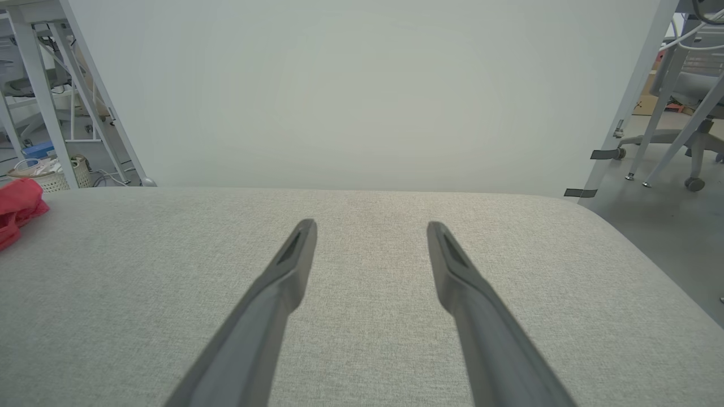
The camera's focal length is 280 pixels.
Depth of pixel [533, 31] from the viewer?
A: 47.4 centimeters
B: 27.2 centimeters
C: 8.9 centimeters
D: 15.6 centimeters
A
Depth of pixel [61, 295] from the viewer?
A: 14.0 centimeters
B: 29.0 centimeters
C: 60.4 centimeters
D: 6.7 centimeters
B
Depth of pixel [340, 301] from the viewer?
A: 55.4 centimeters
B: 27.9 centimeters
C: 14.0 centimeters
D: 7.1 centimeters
B
